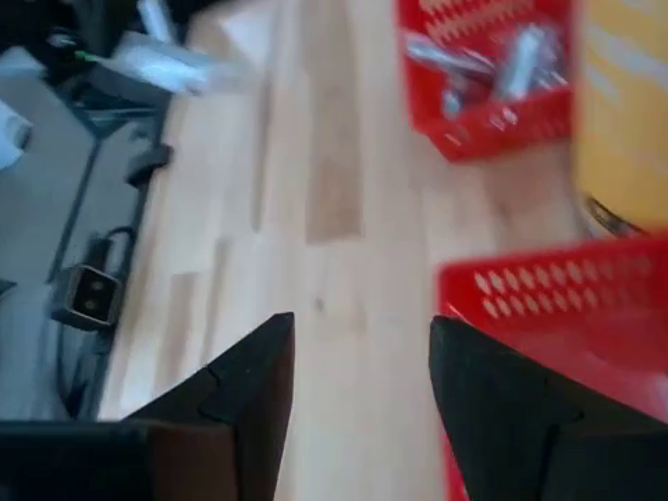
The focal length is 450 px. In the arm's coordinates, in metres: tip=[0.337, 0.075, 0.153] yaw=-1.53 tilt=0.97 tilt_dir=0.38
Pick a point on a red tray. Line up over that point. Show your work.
Red tray: at (614, 308)
Going straight down, the gripper lands at: (476, 432)
Gap right in the image ≈ 0.079 m
Gap up in the image ≈ 0.055 m
Image right, in the arm's axes = (cos(yaw), sin(yaw)) = (cos(-1.53), sin(-1.53)) = (0.041, -0.999)
Image up, in the arm's axes = (-sin(yaw), cos(yaw)) = (0.999, 0.041)
Move = gap right × image right + gap up × image up = 0.079 × (0.041, -0.999) + 0.055 × (0.999, 0.041) = (0.058, -0.077) m
New position = tip + move = (0.337, 0.075) + (0.058, -0.077) = (0.395, -0.002) m
Length of the move = √(0.058² + (-0.077)²) = 0.096 m
Lined up before moving (within 0.02 m)? 0.096 ≥ 0.02, so no
